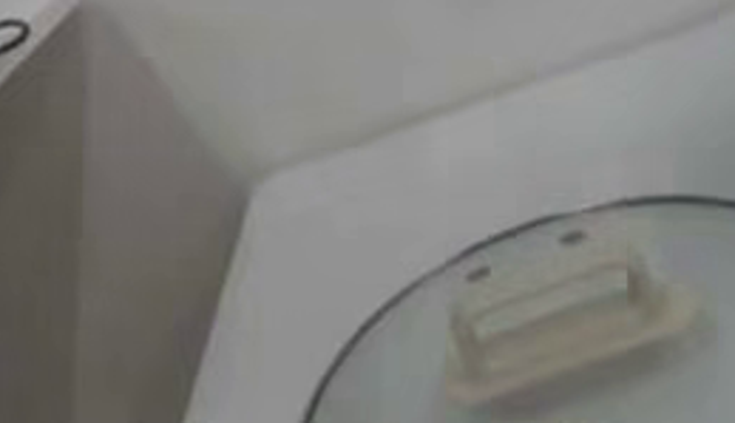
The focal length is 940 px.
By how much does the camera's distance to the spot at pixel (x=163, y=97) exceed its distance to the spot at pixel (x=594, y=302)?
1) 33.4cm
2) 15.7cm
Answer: 1
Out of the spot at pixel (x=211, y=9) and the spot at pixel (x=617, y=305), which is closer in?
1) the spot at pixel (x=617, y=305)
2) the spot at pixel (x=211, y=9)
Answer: 1
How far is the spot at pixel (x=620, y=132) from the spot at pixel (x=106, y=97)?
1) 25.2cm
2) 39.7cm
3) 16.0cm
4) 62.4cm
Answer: 2
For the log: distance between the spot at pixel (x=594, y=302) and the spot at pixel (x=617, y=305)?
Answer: 1.0cm
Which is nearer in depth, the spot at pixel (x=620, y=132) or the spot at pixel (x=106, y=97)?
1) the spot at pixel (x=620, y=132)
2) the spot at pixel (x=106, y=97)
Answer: 1
